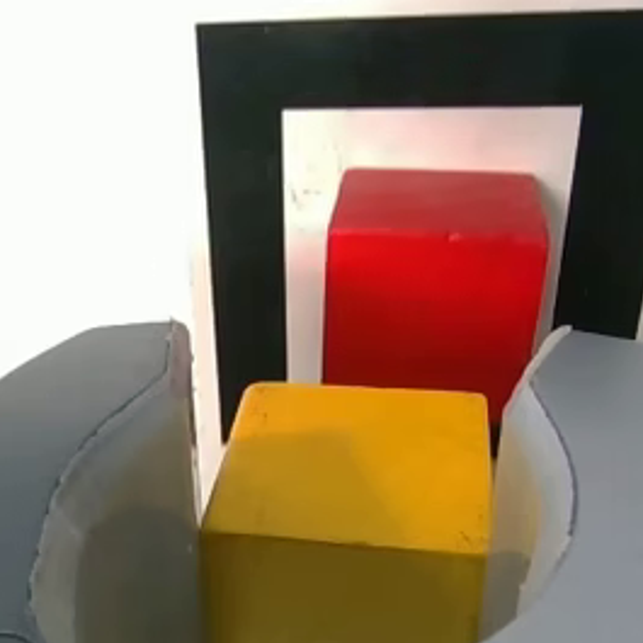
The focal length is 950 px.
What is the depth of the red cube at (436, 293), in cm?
17.2
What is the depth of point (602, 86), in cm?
18.7
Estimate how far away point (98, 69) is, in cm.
21.0
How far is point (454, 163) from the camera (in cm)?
20.2
